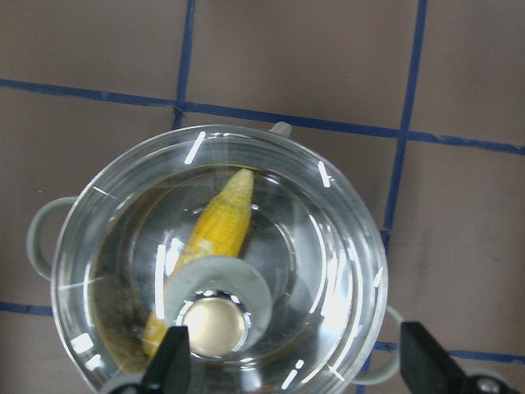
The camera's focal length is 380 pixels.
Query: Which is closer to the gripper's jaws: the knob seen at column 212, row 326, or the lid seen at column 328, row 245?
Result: the knob
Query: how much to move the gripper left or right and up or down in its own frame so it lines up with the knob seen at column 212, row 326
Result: left 0.042 m; down 0.021 m
